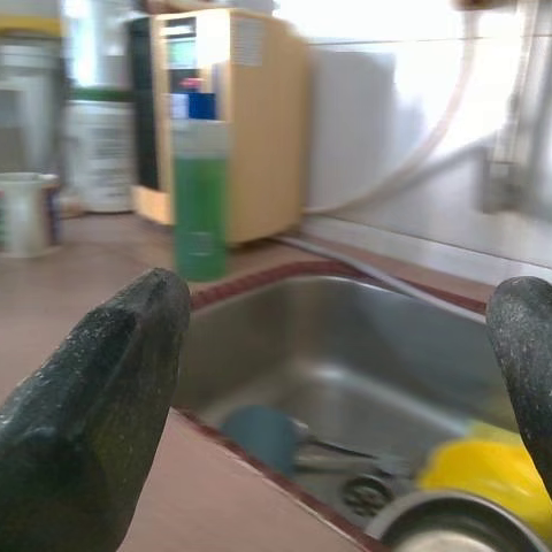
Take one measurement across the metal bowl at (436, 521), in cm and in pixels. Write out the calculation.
True size ~ 11.0 cm
Edges: (372, 521), (520, 521)
Size in pixels = 520 - 372 = 148 px
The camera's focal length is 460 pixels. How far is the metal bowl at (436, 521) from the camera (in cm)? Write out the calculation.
Distance from the camera = focal length * true size / size in pixels = 460 * 11.0 / 148 = 34.2 cm
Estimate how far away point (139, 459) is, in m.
0.074
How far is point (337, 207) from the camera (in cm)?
67.6
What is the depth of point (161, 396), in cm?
8.2
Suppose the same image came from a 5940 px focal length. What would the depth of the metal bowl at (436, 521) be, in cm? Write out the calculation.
Distance from the camera = focal length * true size / size in pixels = 5940 * 11.0 / 148 = 441.5 cm
